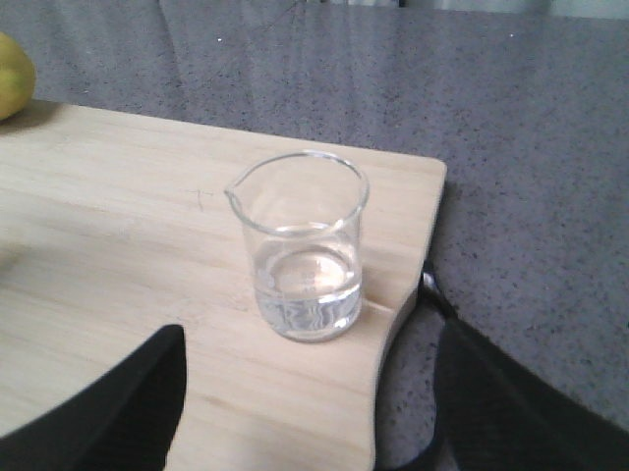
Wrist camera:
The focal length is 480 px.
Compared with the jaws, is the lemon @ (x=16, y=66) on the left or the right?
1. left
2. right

1

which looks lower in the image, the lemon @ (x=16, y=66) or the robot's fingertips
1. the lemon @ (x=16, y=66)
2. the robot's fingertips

2

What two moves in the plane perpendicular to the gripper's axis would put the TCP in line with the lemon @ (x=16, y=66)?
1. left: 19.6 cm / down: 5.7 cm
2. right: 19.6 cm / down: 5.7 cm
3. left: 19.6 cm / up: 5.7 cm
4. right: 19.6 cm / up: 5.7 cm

3

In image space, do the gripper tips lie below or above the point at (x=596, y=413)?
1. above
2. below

1

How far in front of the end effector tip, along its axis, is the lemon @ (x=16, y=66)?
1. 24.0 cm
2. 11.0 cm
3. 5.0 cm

1

